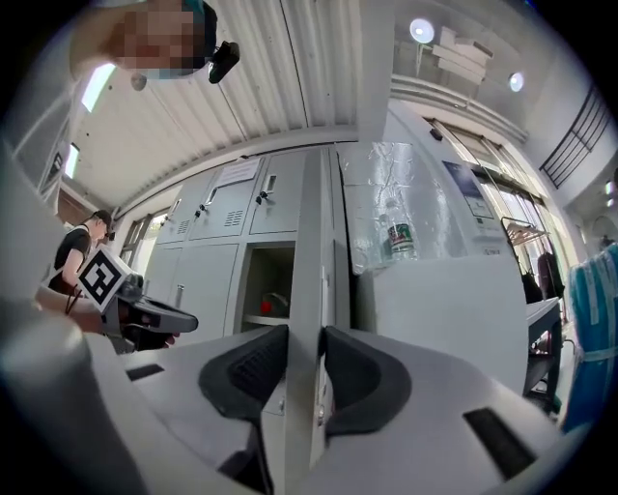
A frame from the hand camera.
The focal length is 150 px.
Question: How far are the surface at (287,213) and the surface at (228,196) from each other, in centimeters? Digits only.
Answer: 29.2

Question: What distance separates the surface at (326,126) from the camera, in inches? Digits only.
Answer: 48.4

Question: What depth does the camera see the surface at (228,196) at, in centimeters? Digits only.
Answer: 52.5

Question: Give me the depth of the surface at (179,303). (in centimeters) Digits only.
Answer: 37.9

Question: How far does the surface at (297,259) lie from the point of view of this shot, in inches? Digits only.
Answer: 4.5

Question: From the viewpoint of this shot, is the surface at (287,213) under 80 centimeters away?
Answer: yes

